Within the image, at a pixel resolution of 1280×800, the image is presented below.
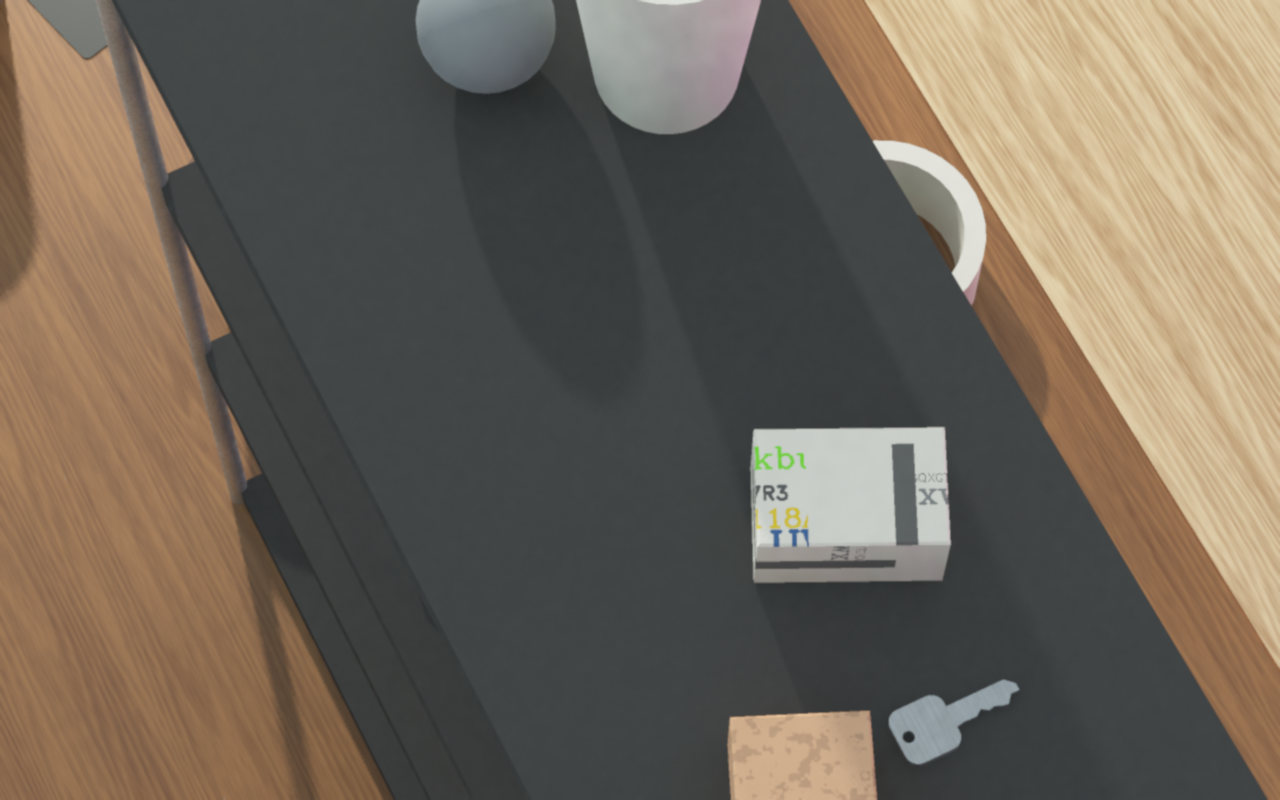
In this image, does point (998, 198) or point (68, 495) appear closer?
point (68, 495)

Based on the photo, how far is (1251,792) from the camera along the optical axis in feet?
3.79

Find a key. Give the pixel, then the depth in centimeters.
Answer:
(942, 721), 116.1 centimeters

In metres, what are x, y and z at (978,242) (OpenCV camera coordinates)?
(0.159, -0.074, 1.726)

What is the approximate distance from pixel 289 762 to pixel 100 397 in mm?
205

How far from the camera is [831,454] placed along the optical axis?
3.815ft

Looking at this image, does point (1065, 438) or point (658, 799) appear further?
point (1065, 438)

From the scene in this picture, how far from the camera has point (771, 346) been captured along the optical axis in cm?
121.5

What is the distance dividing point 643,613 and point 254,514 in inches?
22.04

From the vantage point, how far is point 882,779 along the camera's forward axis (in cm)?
115.7

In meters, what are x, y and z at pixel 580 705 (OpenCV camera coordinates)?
(-0.019, 0.097, 1.166)

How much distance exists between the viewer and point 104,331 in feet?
5.77

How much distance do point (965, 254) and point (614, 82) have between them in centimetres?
53.2

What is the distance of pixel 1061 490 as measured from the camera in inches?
47.05

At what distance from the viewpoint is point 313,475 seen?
136.9cm

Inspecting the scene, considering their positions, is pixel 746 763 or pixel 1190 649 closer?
pixel 746 763

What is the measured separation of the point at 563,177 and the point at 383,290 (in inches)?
2.88

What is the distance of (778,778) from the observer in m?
1.13
